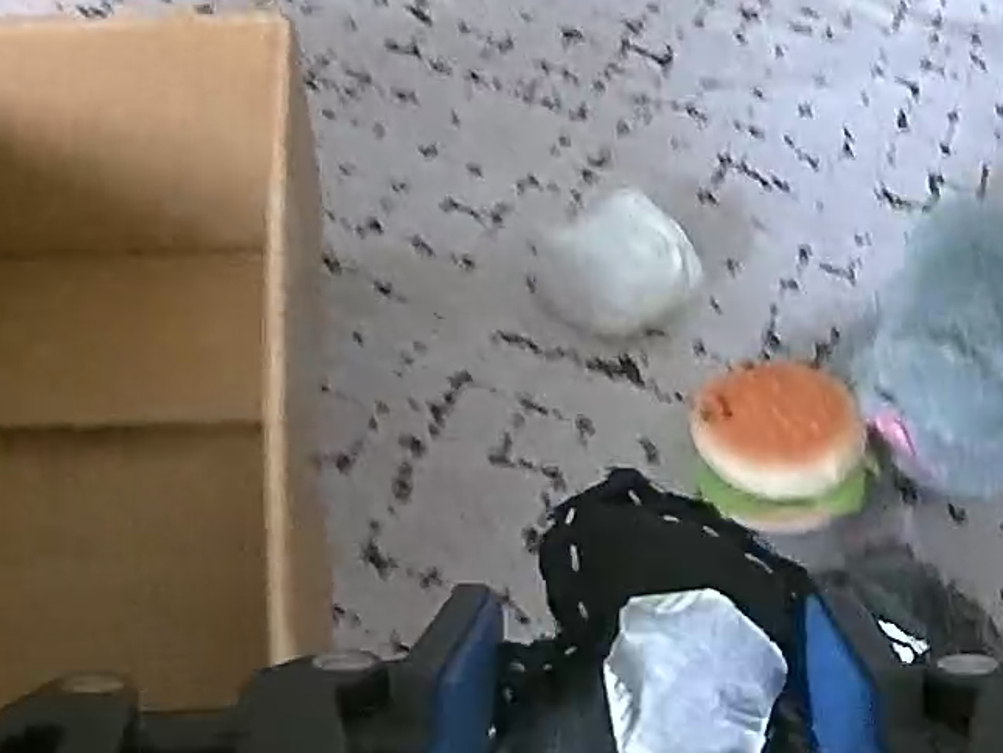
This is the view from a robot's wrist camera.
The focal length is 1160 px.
Operator: Seen from the camera, does reaching the burger toy from its right put the hand between the white soft ball and the burger toy?
Robot: No
Operator: In photo terms, if a rope tied to the burger toy is pulled rightwards, does the burger toy move toward the centre or away from the centre?
Robot: Away from the centre
Operator: If this photo were flipped upside down, would the white soft ball appear above the burger toy?
Robot: No
Operator: Sorting the white soft ball and the fluffy grey-blue plush by pixel x in ascending order, which comes first, the fluffy grey-blue plush or the white soft ball?
Robot: The white soft ball
